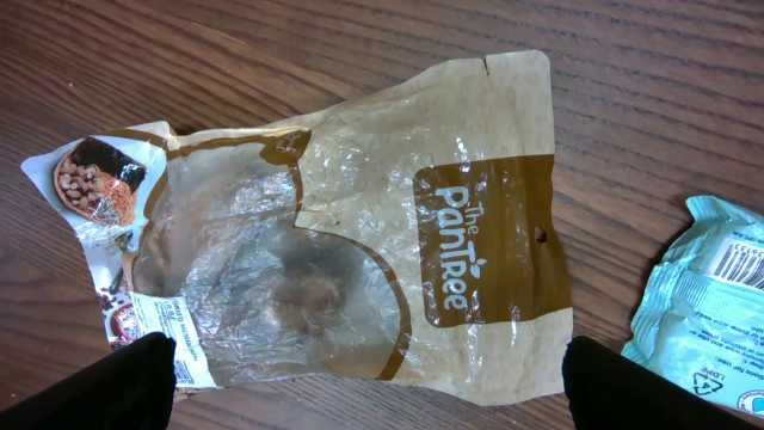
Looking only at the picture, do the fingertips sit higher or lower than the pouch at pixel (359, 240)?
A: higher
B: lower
B
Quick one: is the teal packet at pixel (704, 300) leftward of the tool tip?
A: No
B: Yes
A
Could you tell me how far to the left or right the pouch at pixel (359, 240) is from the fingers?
0.8 cm to the left
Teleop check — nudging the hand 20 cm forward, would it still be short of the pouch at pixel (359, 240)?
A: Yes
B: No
B
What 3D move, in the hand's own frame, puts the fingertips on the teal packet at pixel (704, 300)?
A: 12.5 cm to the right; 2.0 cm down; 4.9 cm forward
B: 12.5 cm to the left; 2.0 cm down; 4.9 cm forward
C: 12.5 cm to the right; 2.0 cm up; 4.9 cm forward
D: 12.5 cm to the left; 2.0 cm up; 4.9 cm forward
A
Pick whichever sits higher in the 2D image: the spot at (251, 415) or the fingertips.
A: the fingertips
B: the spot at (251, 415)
A
